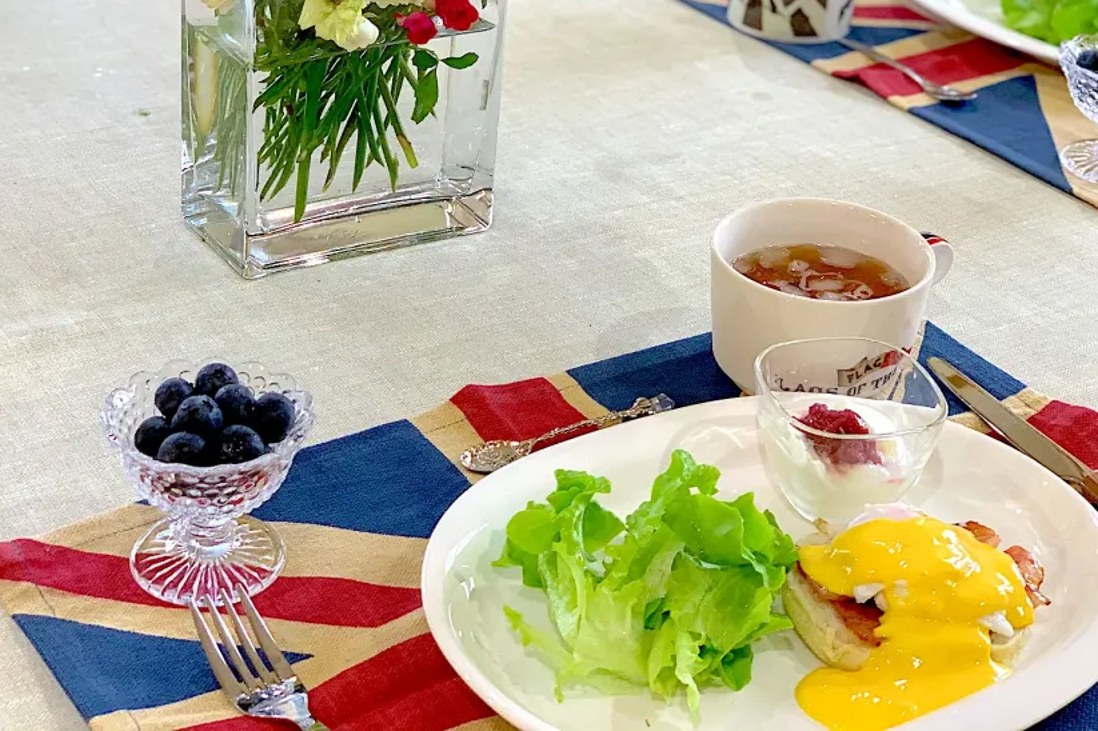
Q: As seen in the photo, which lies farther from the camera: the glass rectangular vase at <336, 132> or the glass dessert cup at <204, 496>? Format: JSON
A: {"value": "glass rectangular vase"}
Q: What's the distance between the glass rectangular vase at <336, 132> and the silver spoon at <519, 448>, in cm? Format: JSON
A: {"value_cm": 19.0}
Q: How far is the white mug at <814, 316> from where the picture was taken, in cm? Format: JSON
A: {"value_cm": 95.8}
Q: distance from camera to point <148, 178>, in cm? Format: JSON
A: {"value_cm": 114.0}
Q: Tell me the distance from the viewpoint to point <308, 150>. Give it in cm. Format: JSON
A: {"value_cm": 104.1}
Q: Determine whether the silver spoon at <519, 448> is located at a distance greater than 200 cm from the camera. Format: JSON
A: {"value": false}
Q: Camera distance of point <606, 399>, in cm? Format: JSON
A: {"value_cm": 98.2}
